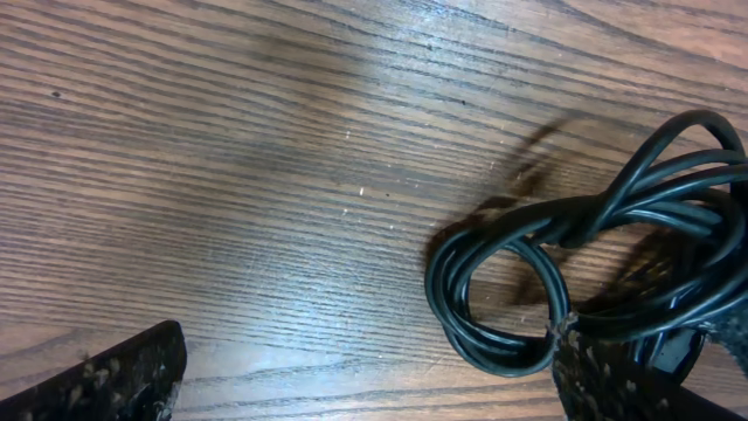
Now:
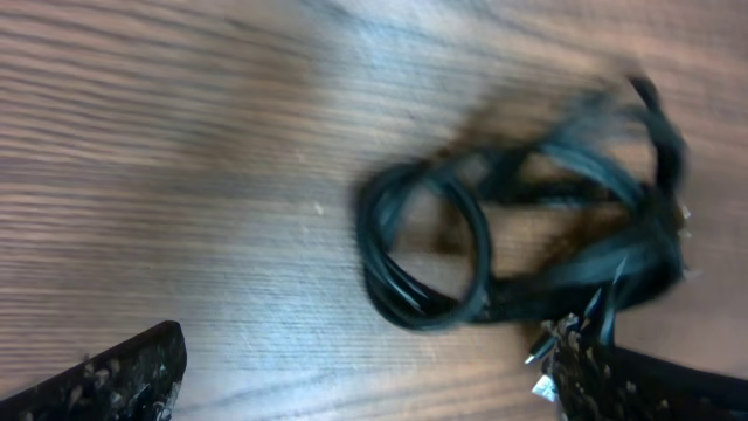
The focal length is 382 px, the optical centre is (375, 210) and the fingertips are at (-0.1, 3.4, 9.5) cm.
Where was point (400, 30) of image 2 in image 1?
[461, 11]
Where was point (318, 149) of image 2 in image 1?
[365, 127]
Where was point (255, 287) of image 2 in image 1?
[288, 263]
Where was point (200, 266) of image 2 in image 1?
[236, 236]
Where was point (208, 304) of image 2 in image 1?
[240, 275]
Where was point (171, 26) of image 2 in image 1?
out of view
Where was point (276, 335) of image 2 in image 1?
[304, 314]
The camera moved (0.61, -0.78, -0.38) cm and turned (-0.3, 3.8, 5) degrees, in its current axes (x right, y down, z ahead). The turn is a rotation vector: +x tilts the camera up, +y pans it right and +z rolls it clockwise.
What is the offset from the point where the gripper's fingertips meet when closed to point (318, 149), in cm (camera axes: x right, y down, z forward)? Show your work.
Match in image 1: (365, 127)
Lens distortion: small
With the camera's turn undone = (365, 127) rotated by (0.3, -3.8, -5) degrees = (332, 127)
Parallax in y = 127 - 149 = -22 px
Pixels from centre = 127 - 210 = -83 px
Depth = (focal length × move down - pixels from centre × move ahead) / parallax = (382 × (-0.78) - (-83) × (-0.38)) / (-22) = (-297.96 - 31.54) / (-22) = -329.5 / (-22) = 15.0 cm
Right of the camera = (x - centre x) × depth / focal length = (318 - 375) × 15.0 / 382 = -2.2 cm
Down from the camera = (y - centre y) × depth / focal length = (149 - 210) × 15.0 / 382 = -2.4 cm
Offset = (right, down, depth) - fingertips = (-2.2, -2.4, 15.0) - (-0.1, 3.4, 9.5) = (-2.1, -5.8, 5.5) cm
If I closed now, would that point be between the fingertips? no
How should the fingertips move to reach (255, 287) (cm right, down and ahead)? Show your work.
Match in image 1: (288, 263)
Lens distortion: small
With the camera's turn undone = (288, 263) rotated by (0.3, -3.8, -5) degrees = (266, 270)
Parallax in y = 270 - 287 = -17 px
Pixels from centre = 270 - 210 = 60 px
Depth = (focal length × move down - pixels from centre × move ahead) / parallax = (382 × (-0.78) - 60 × (-0.38)) / (-17) = (-297.96 - (-22.8)) / (-17) = -275.16 / (-17) = 16.2 cm
Right of the camera = (x - centre x) × depth / focal length = (255 - 375) × 16.2 / 382 = -5.1 cm
Down from the camera = (y - centre y) × depth / focal length = (287 - 210) × 16.2 / 382 = 3.3 cm
Offset = (right, down, depth) - fingertips = (-5.1, 3.3, 16.2) - (-0.1, 3.4, 9.5) = (-5.0, -0.1, 6.7) cm
If I closed now, would that point be between the fingertips? no
